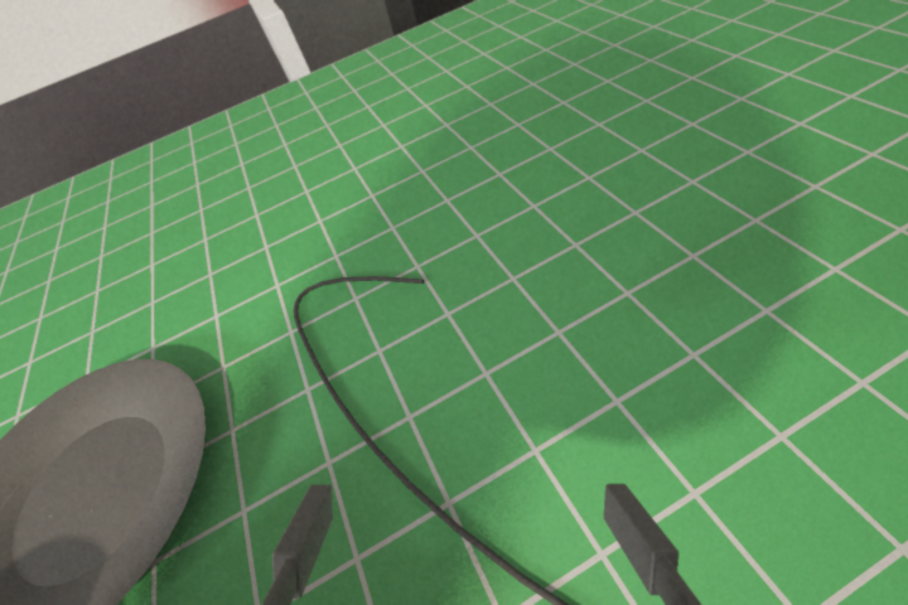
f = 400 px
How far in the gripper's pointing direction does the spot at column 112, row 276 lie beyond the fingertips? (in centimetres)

about 23.7 cm

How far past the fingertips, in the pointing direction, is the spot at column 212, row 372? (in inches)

about 5.6 in

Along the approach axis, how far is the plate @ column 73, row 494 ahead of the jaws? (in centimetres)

about 9.8 cm

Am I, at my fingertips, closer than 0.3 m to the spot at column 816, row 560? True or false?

true

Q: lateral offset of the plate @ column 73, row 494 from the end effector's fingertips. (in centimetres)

left: 22.3 cm

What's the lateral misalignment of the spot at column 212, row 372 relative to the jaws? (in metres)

left: 0.163 m

